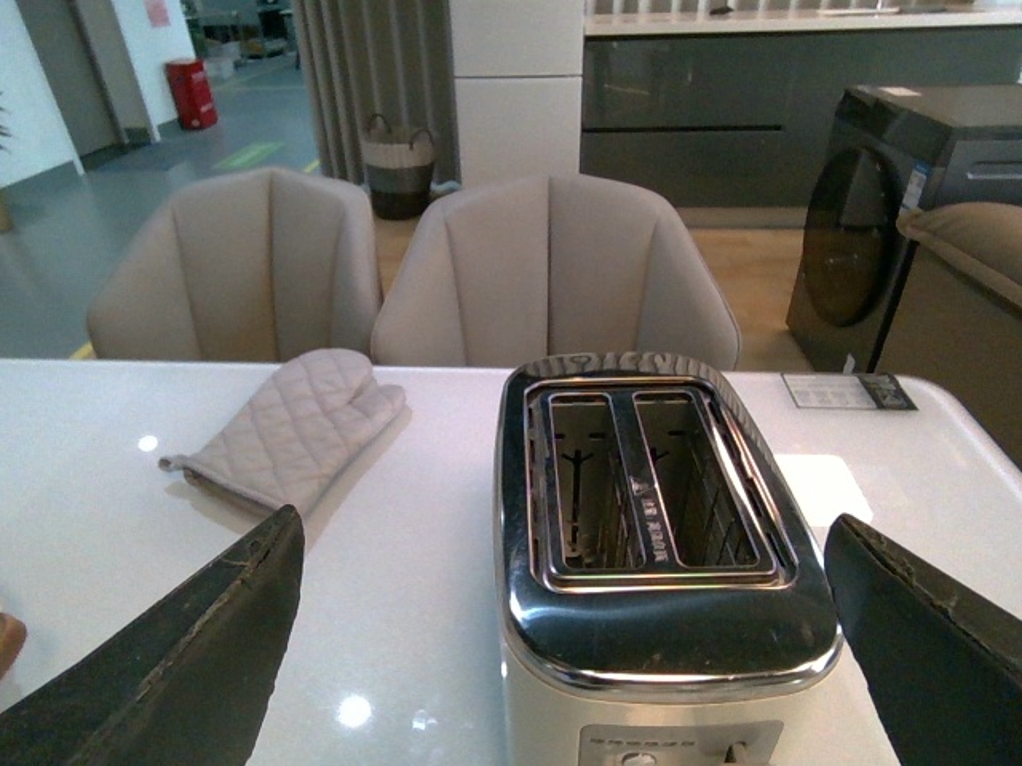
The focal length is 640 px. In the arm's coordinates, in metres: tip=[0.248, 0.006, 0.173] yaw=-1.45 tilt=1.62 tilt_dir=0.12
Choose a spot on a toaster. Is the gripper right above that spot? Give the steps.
Toaster: at (673, 631)
Going straight down, the gripper lands: below the picture
Offset right in the picture ≈ 0.053 m
Offset up in the picture ≈ 0.108 m
Picture right, in the arm's axes = (cos(yaw), sin(yaw)) = (cos(-1.45), sin(-1.45)) = (0.121, -0.993)
Picture up, in the arm's axes = (-sin(yaw), cos(yaw)) = (0.993, 0.121)
Move = offset right × picture right + offset up × picture up = 0.053 × (0.121, -0.993) + 0.108 × (0.993, 0.121) = (0.114, -0.040) m
Target = tip + move = (0.248, 0.006) + (0.114, -0.040) = (0.362, -0.034) m
Length of the move = √(0.114² + (-0.040)²) = 0.121 m
Lined up (within 0.02 m)? 0.121 ≥ 0.02, so no
